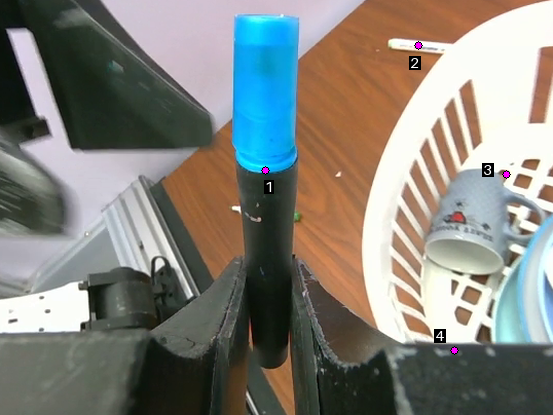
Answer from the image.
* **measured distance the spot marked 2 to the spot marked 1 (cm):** 53.7
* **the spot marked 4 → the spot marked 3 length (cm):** 45.8
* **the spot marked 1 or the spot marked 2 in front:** spot marked 1
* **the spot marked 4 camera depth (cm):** 3.3
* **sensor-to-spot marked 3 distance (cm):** 42.7
